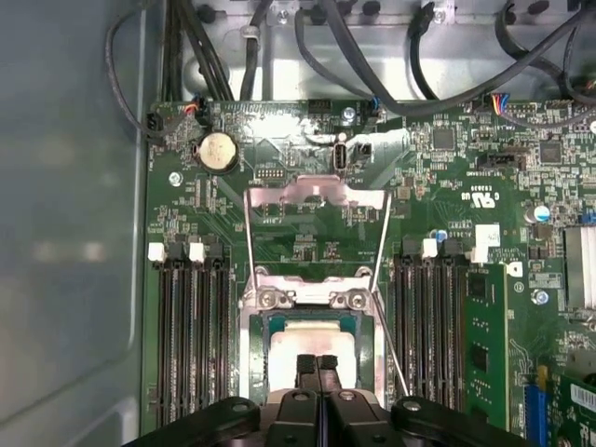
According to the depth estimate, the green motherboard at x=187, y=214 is 20 cm from the camera.
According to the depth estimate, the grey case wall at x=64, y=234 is 14 cm from the camera.
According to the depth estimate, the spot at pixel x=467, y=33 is 22 cm from the camera.
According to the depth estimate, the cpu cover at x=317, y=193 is 19 cm from the camera.
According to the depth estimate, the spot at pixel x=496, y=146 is 20 cm from the camera.
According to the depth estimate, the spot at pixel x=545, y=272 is 19 cm from the camera.
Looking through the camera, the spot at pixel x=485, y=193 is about 20 cm away.
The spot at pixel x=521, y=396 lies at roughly 19 cm from the camera.
